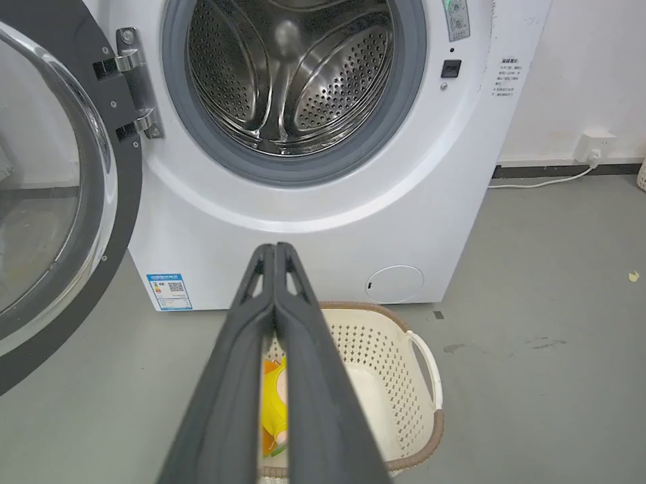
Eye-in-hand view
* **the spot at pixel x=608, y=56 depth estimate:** 37.5 inches
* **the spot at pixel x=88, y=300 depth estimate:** 15.1 inches
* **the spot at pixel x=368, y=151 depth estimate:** 19.5 inches
